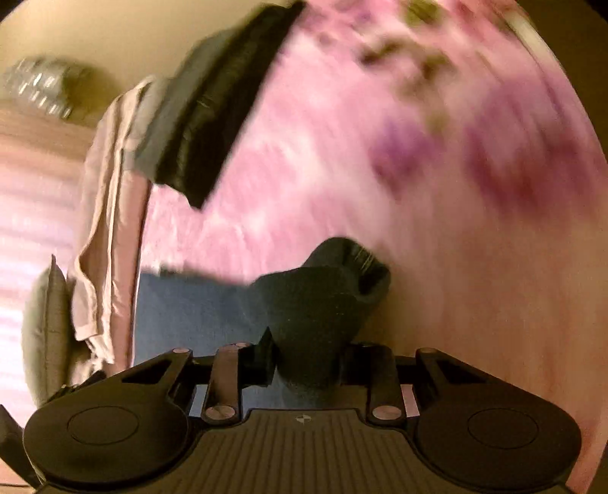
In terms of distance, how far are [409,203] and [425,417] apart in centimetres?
16.5

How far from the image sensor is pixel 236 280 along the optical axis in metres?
0.32

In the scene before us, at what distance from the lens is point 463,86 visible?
6.54 inches

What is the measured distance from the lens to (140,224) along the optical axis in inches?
25.07

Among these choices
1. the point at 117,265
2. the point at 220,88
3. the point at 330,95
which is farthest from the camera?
the point at 117,265

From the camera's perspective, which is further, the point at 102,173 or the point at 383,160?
the point at 102,173

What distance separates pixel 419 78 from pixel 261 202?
0.677ft

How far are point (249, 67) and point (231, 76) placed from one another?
2.9 centimetres

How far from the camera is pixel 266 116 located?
1.107 feet

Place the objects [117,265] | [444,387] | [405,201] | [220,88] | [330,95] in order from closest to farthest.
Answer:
[444,387]
[405,201]
[330,95]
[220,88]
[117,265]

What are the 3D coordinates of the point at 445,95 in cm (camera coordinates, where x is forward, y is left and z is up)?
(17.6, -11.8, 12.9)

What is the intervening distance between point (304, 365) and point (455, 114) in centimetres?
20.1

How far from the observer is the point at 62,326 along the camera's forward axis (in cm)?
50.9

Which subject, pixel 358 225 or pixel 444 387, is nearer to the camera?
pixel 444 387

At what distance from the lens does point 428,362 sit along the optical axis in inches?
3.07

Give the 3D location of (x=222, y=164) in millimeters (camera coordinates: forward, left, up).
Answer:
(397, 106, 139)

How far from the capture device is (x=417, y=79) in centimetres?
19.3

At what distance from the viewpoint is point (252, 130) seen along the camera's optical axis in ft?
1.17

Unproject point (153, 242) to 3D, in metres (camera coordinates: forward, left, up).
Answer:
(0.584, 0.314, 0.039)

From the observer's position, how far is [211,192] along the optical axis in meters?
0.41

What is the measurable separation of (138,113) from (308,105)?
58.8 cm

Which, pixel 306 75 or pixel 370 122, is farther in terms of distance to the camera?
pixel 306 75

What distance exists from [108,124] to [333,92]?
67.2 centimetres
